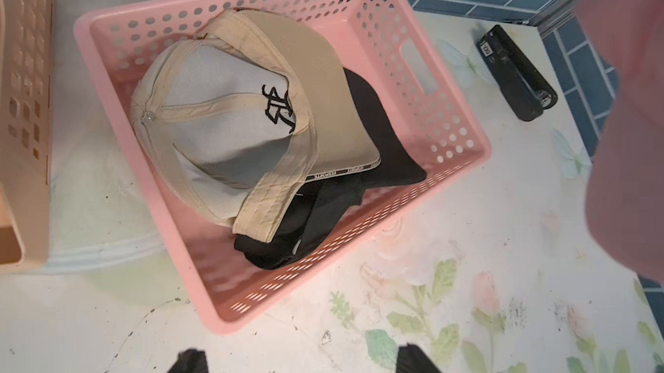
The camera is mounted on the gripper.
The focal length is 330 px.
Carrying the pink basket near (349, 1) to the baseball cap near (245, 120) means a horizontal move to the left in the frame.
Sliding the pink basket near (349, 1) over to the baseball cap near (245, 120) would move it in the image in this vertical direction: down.
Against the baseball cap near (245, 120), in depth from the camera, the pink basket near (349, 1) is farther.
